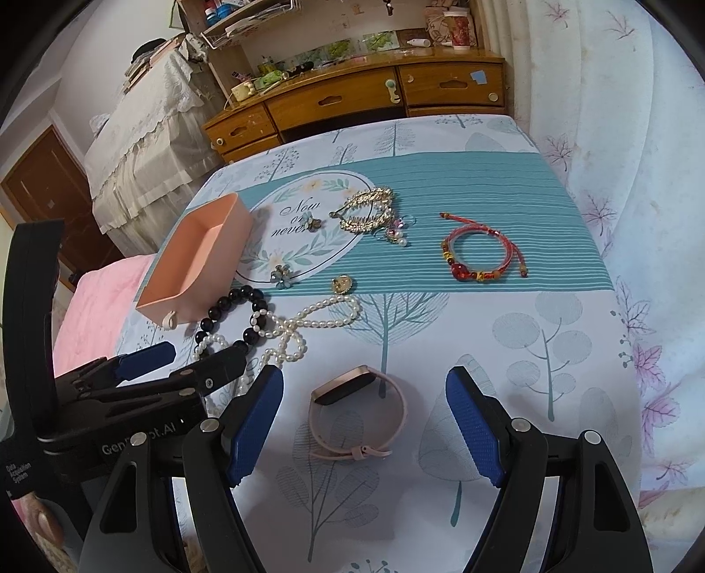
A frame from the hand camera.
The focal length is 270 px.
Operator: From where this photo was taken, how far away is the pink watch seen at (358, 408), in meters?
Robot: About 0.179 m from the camera.
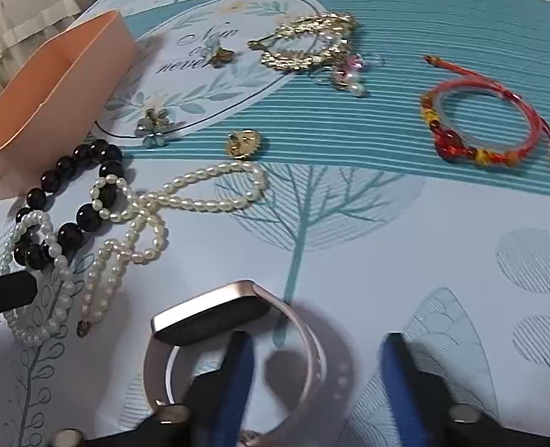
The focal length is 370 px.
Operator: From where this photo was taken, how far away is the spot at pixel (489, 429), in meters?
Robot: About 0.061 m from the camera.
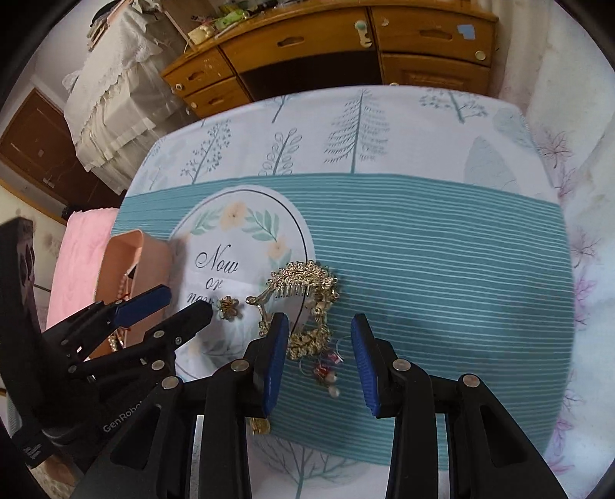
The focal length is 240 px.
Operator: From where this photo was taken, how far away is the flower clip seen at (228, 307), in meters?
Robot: About 0.189 m from the camera.
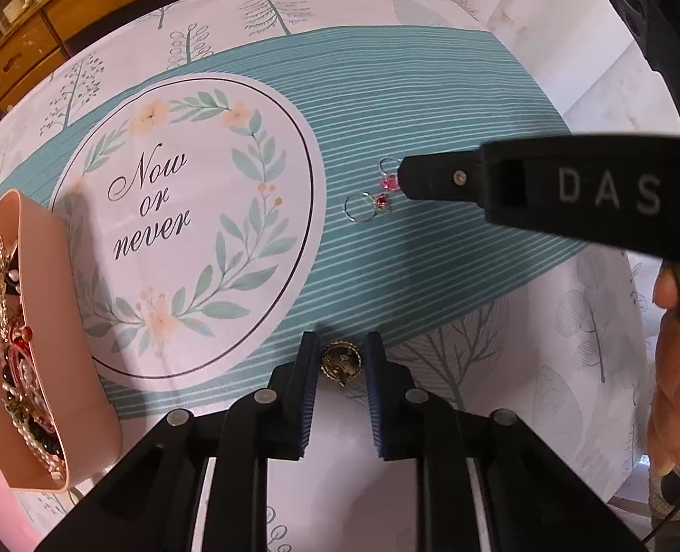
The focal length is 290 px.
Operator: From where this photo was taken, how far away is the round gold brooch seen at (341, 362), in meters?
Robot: About 0.128 m from the camera.
